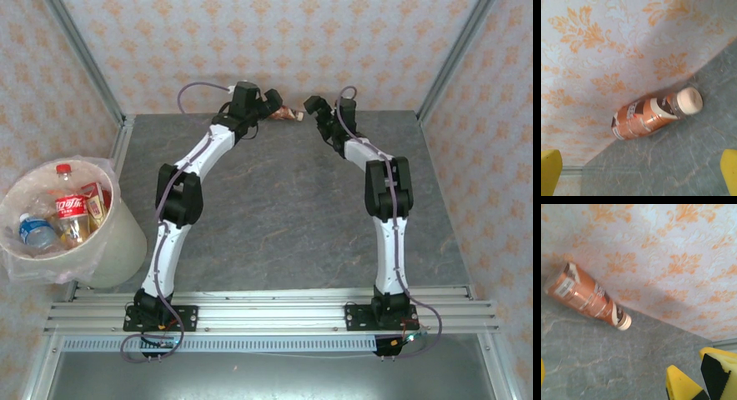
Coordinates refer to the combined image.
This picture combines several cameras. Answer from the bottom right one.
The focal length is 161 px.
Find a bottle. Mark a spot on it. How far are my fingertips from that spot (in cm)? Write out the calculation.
Where the fingertips would meet: pixel (622, 361), depth ≈ 9.4 cm
Bottle: pixel (583, 294), depth ≈ 23.2 cm
Ahead = object depth - fingertip depth = 23.2 - 9.4 = 13.8 cm
Right of the fingertips ≈ -5.4 cm
Down from the fingertips ≈ -4.6 cm
Total distance = sqrt(ahead^2 + right^2 + down^2) = sqrt(13.8^2 + (-5.4)^2 + (-4.6)^2) = 15.5 cm
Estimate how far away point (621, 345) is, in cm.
31.8
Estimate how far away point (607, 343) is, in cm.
29.8
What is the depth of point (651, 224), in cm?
18.8
